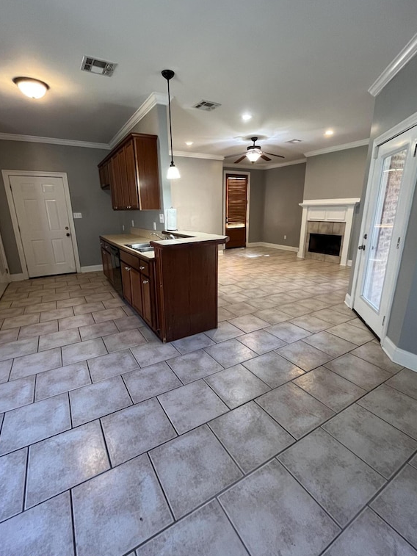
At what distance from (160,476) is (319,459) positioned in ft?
2.89

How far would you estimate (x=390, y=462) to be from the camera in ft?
4.67

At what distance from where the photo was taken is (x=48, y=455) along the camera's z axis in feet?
4.76

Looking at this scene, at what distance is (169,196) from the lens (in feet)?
11.4

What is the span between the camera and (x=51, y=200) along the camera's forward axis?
5042 millimetres

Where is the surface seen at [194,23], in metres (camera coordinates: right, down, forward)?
(-0.11, -1.97, 1.99)

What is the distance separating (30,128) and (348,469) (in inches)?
230

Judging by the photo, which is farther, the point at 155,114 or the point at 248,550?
the point at 155,114

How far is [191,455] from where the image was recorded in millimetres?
1444

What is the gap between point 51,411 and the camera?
5.76 ft

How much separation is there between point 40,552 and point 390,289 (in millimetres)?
2991

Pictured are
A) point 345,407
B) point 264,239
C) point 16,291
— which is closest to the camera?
point 345,407

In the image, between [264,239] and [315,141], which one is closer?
[315,141]

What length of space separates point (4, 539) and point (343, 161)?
7344 mm

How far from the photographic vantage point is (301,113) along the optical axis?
3902 millimetres

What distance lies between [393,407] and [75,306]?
3705 millimetres

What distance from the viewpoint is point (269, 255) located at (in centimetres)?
726

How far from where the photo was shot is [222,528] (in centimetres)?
111

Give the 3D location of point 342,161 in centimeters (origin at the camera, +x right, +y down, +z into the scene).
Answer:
(308, -267, 597)

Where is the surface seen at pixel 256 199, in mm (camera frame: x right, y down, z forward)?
(1586, -2606, 8540)

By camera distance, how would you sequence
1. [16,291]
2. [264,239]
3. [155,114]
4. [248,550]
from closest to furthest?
[248,550]
[155,114]
[16,291]
[264,239]

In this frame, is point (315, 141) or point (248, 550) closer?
point (248, 550)

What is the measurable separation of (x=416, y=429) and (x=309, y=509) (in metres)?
0.96
